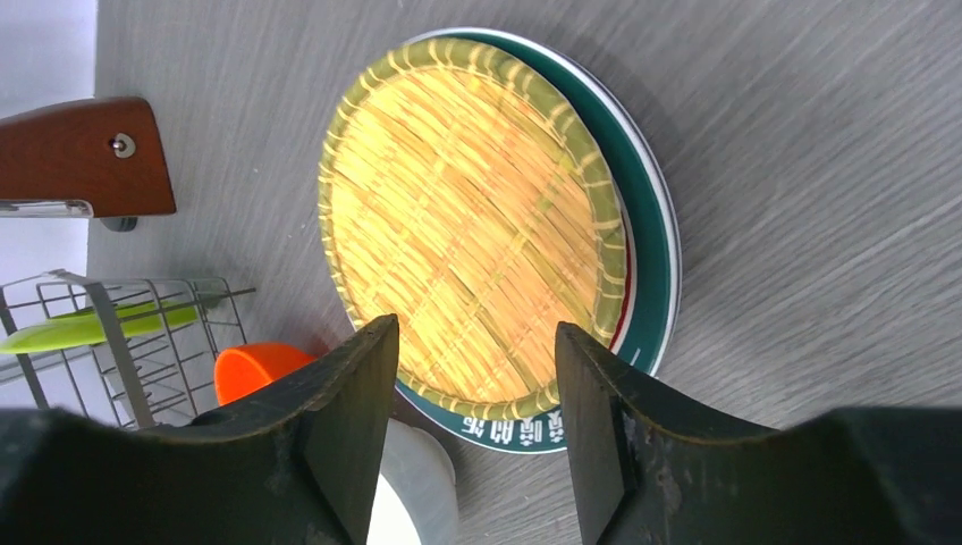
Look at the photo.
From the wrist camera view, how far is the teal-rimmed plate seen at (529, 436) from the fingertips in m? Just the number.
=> 0.113
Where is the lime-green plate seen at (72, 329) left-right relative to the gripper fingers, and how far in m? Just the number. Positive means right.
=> -0.313
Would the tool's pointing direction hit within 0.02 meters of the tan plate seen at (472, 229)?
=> No.
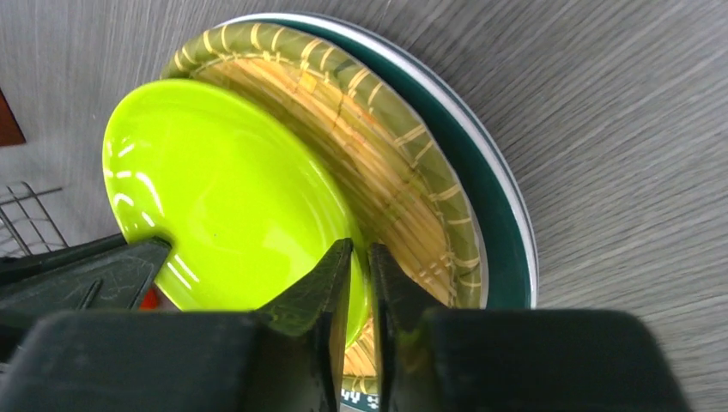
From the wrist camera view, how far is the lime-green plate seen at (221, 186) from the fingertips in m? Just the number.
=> 0.074
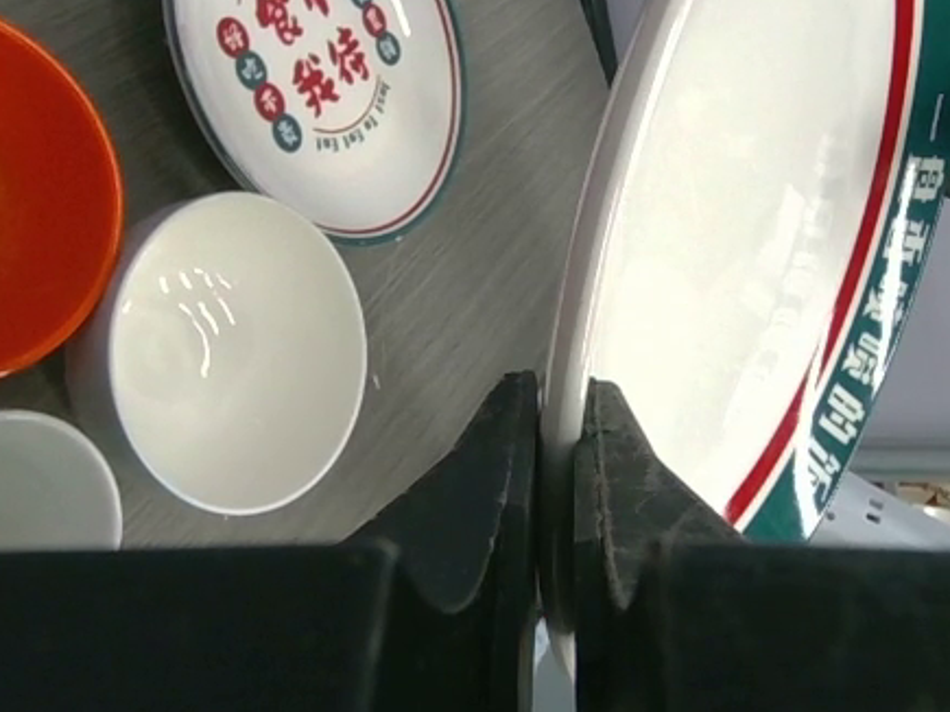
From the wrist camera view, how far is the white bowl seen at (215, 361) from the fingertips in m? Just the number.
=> 0.247
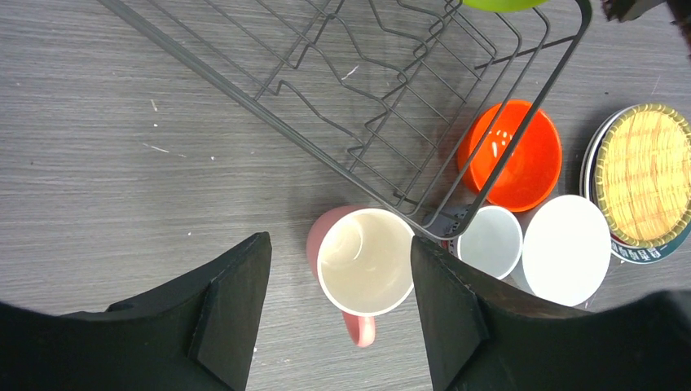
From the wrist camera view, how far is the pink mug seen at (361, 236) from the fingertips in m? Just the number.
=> 0.214
